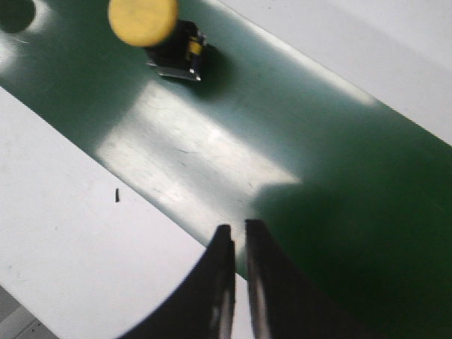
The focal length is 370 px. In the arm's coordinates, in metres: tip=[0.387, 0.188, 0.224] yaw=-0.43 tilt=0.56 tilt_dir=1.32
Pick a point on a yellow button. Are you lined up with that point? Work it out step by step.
Yellow button: pixel (143, 6)
Where the gripper would land: (267, 236)
Offset right in the image ~ -0.045 m
Offset up in the image ~ 0.104 m
Image right, in the arm's axes = (cos(yaw), sin(yaw)) = (cos(-0.43), sin(-0.43)) = (0.909, -0.417)
Image up, in the arm's axes = (-sin(yaw), cos(yaw)) = (0.417, 0.909)
Move = offset right * image right + offset up * image up = -0.045 * (0.909, -0.417) + 0.104 * (0.417, 0.909) = (0.002, 0.113) m
Goal = tip + move = (0.387, 0.188) + (0.002, 0.113) = (0.389, 0.301) m
Distance to move = sqrt(0.002**2 + 0.113**2) = 0.113 m
Lined up (within 0.02 m)? 0.113 >= 0.02, so no
